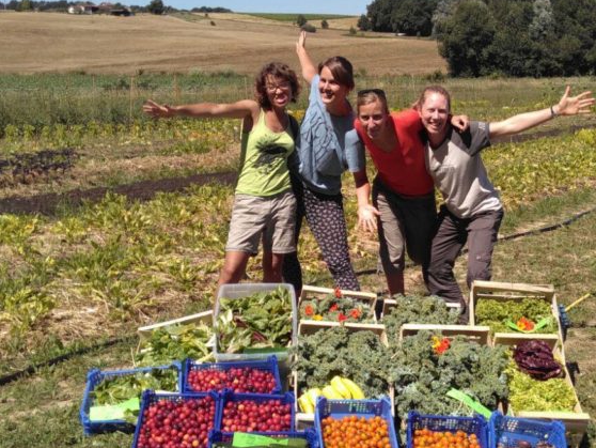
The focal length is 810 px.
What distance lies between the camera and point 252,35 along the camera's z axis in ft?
244

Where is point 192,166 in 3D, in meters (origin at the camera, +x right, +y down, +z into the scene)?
(-2.29, -1.27, 18.21)

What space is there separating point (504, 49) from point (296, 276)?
5984 cm

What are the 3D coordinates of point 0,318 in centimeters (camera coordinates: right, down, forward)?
(-252, 80, 722)

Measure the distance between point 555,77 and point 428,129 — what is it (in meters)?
61.0

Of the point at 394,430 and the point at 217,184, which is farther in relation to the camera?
the point at 217,184

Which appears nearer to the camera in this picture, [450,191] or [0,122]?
[450,191]

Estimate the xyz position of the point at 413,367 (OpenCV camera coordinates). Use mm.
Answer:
(739, 912, 5141)

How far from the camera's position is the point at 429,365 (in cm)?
518

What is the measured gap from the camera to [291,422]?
4902 millimetres

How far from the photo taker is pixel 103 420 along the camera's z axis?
17.2ft

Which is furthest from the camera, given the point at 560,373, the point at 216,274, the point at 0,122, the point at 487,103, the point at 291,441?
the point at 487,103

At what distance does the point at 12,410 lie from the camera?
19.0 ft

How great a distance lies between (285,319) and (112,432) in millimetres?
1371

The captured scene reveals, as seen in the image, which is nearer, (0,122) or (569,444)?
(569,444)

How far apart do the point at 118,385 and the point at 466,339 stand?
2.41 m

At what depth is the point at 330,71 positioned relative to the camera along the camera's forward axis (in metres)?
5.87

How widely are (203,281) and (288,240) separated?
98.7 inches

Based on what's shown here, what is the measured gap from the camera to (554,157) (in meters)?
18.0

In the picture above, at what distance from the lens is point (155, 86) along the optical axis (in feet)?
154

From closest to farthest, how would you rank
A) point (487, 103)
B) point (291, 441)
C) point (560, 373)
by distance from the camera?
point (291, 441) < point (560, 373) < point (487, 103)

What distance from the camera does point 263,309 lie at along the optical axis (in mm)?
5866

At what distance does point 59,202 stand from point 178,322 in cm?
819
